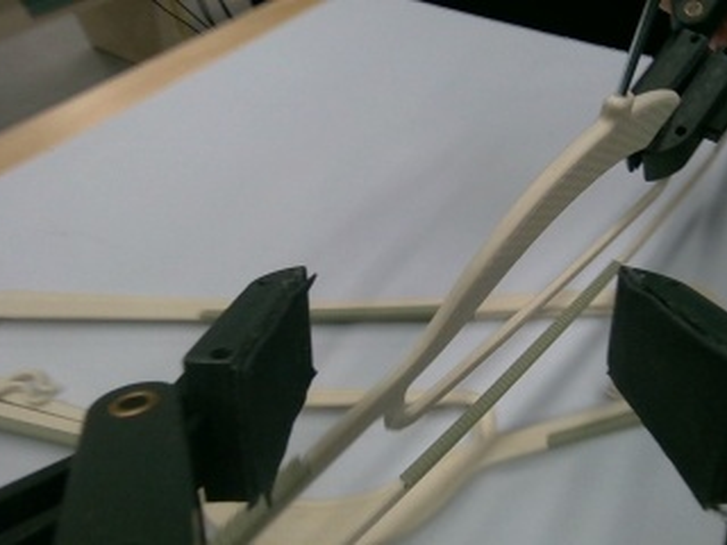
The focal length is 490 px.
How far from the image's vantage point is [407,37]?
0.501 metres

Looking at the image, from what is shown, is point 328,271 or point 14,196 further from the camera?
point 14,196

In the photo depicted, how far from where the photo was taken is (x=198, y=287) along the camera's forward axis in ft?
0.986

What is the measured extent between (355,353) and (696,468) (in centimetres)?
20.1

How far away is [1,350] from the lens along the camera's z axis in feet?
0.921

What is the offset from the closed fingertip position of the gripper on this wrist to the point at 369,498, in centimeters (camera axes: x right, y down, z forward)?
(-1.8, 9.1, 10.1)

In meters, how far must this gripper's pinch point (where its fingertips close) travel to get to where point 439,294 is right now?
0.174

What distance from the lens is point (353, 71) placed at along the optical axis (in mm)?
460

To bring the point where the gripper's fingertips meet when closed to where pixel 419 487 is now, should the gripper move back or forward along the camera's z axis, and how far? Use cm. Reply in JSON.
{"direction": "forward", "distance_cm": 10.2}

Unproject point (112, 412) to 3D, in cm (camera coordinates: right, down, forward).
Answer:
(-3.4, 1.9, 7.1)

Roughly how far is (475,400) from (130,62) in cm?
192.7

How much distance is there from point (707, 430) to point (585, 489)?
165 millimetres

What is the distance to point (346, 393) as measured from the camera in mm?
246

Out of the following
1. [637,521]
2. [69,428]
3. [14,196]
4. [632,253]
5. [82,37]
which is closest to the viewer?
[637,521]

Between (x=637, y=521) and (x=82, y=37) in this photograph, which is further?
(x=82, y=37)

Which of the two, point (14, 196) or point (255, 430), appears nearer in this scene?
point (255, 430)

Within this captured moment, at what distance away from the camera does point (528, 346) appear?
255mm

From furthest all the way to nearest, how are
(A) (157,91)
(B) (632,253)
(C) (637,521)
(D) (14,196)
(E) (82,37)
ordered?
(E) (82,37) → (A) (157,91) → (D) (14,196) → (B) (632,253) → (C) (637,521)

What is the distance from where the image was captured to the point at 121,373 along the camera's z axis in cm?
26.5

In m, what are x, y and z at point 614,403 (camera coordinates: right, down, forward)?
(0.122, 0.063, 0.227)

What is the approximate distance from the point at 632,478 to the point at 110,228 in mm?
338

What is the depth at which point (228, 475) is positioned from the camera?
75mm

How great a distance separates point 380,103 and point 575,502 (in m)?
0.338

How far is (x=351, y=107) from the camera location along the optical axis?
42.0cm

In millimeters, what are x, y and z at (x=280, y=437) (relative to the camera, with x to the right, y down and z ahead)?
(-14, 28, 86)

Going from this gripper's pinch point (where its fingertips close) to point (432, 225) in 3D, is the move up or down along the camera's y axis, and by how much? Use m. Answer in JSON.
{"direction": "up", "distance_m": 0.037}

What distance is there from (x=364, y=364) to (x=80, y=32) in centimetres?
220.7
